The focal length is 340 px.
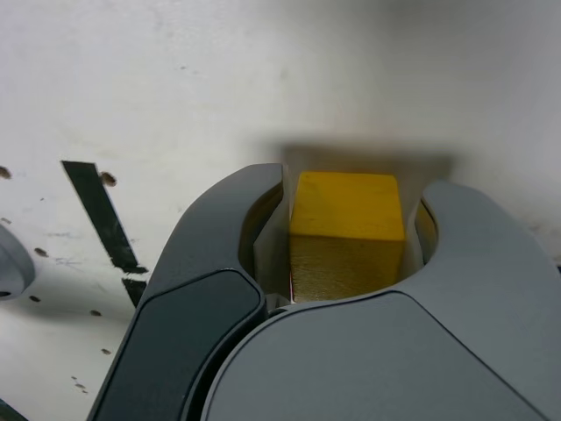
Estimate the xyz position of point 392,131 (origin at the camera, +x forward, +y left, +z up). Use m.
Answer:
(0.138, -0.046, 0.032)

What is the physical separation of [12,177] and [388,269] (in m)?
0.205

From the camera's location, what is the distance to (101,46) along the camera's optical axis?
13.5cm

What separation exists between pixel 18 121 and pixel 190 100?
0.303 ft

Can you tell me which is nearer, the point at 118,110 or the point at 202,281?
the point at 202,281

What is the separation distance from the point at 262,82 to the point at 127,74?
57 mm

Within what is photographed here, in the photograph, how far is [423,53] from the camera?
0.118 metres

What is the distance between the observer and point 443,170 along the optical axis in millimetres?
146

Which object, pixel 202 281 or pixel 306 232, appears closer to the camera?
pixel 202 281

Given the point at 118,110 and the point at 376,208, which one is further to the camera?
the point at 118,110

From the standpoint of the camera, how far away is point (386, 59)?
0.122 metres

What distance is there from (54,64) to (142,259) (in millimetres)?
120

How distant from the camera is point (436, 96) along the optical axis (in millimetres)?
127

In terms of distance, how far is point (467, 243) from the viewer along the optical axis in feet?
0.246

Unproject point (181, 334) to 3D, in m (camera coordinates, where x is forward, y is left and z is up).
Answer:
(0.065, 0.018, -0.024)

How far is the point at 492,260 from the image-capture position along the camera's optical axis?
0.228 ft

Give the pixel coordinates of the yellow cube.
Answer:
(346,231)

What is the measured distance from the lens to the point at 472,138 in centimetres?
13.5
